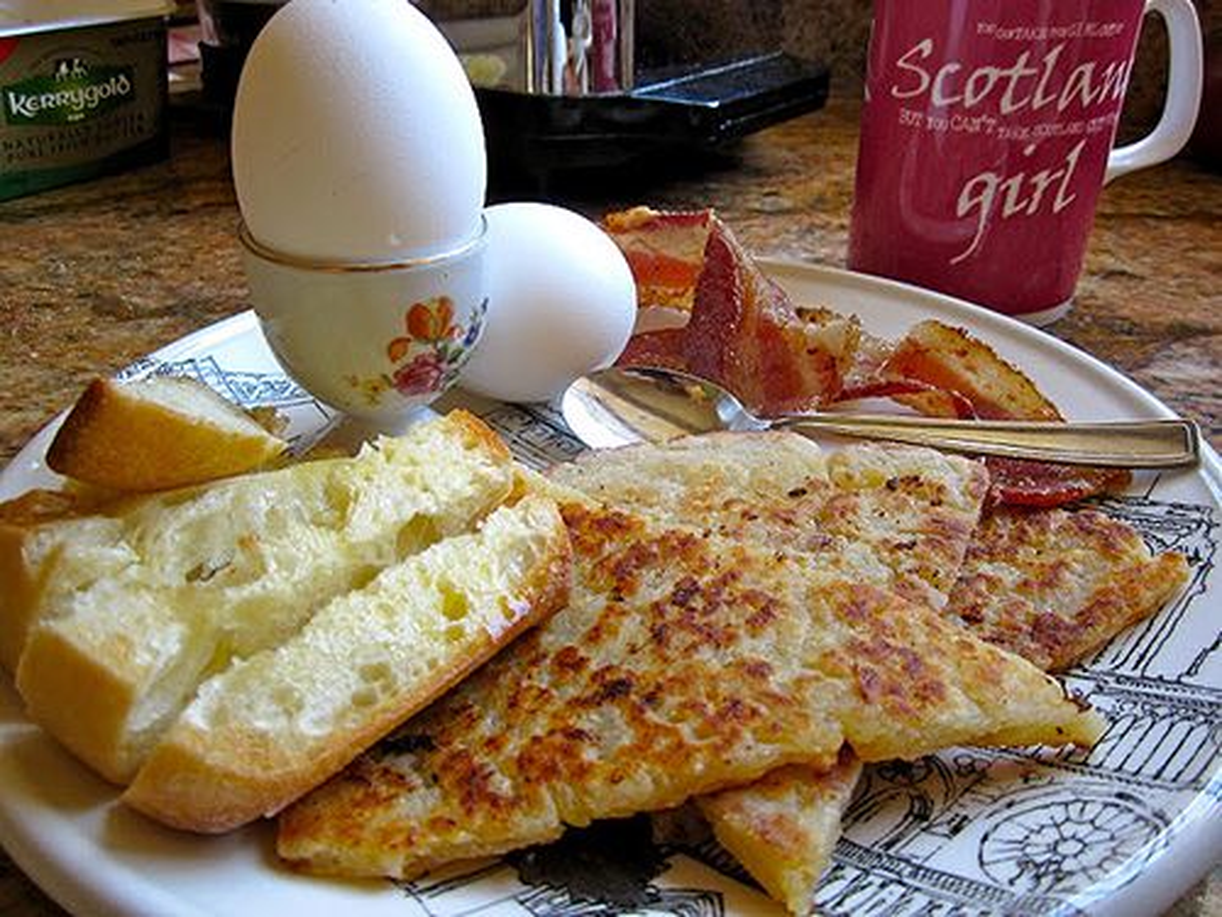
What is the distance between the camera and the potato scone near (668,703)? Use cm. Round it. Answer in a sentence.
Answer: Along the camera's viewing axis, the potato scone near (668,703) is 30 cm out.
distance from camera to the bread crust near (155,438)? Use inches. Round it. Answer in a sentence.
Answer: The distance from the camera to the bread crust near (155,438) is 13 in.
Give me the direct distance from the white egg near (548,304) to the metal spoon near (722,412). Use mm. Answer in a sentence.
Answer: The distance of the white egg near (548,304) from the metal spoon near (722,412) is about 44 mm.
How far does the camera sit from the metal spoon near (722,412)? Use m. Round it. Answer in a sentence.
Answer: The z-distance from the camera to the metal spoon near (722,412) is 0.41 m.
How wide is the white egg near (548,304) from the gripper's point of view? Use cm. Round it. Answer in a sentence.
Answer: Edge to edge, the white egg near (548,304) spans 4 cm.
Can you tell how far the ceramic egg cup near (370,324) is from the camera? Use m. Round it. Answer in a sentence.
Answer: The ceramic egg cup near (370,324) is at a depth of 0.36 m.
